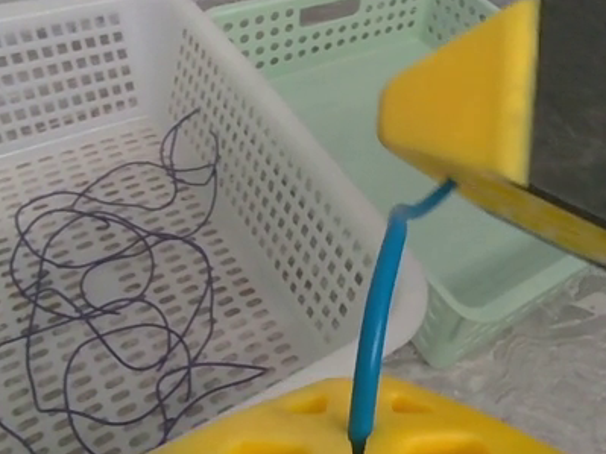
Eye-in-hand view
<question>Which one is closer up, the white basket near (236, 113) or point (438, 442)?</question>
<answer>point (438, 442)</answer>
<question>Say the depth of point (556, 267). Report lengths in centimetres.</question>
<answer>33.6 centimetres</answer>
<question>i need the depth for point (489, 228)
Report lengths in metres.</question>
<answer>0.460 metres</answer>
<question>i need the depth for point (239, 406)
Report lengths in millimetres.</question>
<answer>253 millimetres</answer>
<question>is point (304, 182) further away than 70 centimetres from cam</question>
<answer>no</answer>
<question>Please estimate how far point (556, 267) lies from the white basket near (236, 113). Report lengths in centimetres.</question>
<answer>22.7 centimetres</answer>
